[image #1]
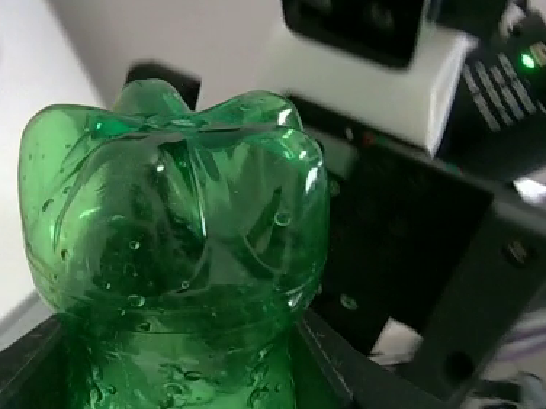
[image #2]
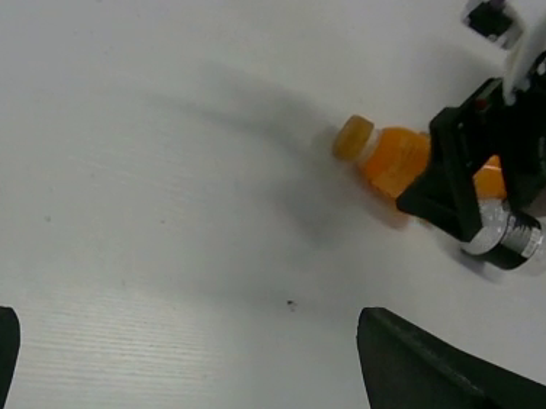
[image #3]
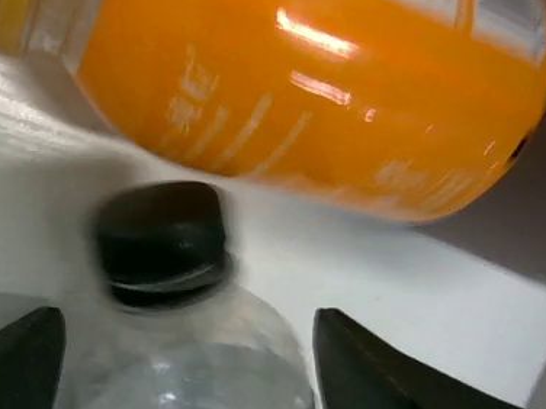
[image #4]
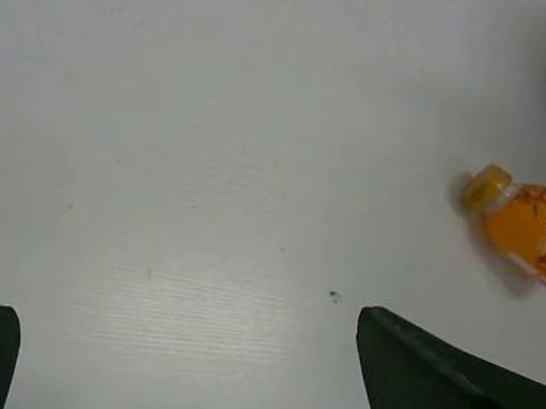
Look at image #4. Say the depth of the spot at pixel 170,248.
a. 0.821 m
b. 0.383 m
b
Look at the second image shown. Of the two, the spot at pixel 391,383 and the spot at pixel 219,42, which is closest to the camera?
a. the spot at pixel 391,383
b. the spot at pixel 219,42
a
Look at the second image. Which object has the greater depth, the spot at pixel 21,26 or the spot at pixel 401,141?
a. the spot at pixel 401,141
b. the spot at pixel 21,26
a
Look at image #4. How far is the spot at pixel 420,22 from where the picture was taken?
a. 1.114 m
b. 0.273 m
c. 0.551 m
c
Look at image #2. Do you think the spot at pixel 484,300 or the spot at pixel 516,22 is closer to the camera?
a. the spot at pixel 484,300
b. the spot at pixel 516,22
b
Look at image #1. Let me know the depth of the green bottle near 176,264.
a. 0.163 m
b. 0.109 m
b
